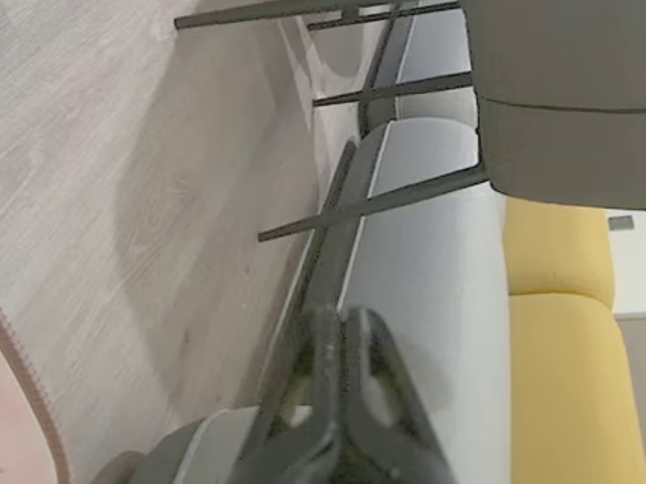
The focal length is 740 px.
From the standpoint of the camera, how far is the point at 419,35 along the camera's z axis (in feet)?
7.266

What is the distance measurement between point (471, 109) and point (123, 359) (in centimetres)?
131.3

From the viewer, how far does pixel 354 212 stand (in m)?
1.256

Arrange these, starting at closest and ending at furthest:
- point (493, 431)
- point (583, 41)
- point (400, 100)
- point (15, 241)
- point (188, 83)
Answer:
point (15, 241) < point (583, 41) < point (188, 83) < point (493, 431) < point (400, 100)

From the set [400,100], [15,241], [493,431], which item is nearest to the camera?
[15,241]

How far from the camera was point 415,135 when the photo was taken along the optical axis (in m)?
1.803

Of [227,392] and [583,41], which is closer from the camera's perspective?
[583,41]

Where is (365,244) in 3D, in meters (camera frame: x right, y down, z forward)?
(0.083, 0.002, 1.450)

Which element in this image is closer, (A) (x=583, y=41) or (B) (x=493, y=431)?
(A) (x=583, y=41)

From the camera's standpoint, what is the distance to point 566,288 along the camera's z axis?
2216 mm

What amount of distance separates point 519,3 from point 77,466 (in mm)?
779

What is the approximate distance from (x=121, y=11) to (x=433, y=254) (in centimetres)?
72.5

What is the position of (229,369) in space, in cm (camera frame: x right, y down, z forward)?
(-14.0, 18.9, 111.7)

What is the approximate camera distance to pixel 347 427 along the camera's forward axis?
89 millimetres

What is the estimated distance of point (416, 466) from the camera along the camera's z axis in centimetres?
8.4

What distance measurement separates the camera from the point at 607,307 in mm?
2226

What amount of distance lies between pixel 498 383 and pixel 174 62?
846 millimetres

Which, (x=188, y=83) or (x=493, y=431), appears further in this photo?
(x=493, y=431)

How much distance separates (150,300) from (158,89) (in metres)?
0.280

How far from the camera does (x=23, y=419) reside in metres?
0.516

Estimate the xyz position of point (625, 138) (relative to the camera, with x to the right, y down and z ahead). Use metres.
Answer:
(0.416, -0.144, 0.997)

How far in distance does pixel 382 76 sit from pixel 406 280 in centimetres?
90.2

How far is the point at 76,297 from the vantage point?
2.621 feet
